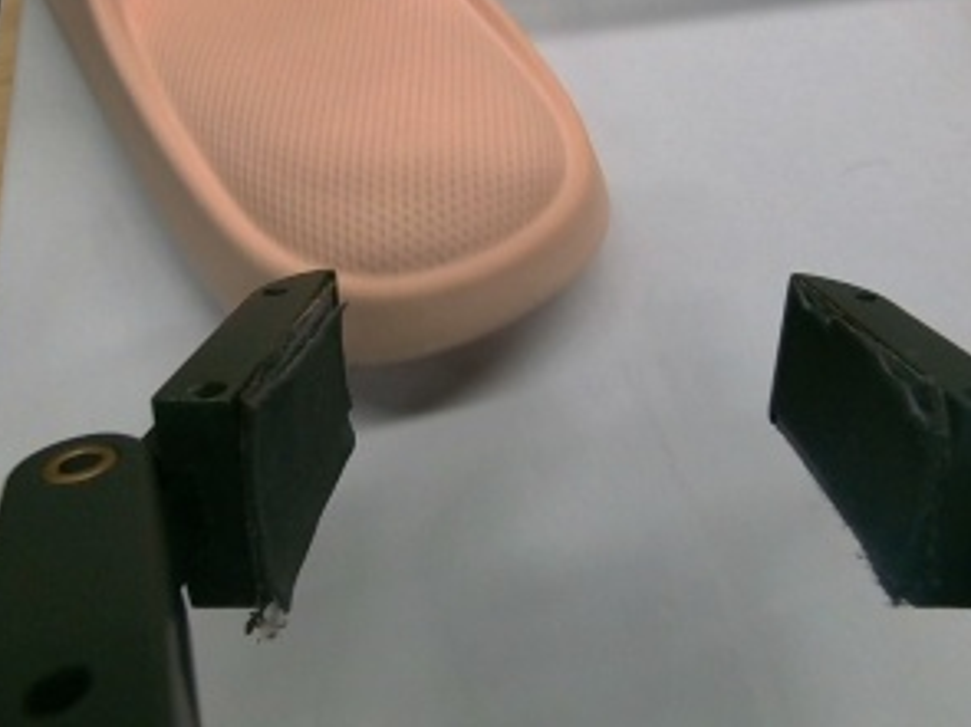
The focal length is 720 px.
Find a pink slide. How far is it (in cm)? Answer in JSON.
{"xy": [340, 110], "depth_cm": 14.4}
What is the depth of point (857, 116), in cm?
20.1
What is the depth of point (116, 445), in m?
0.07
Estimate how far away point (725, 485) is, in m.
0.14
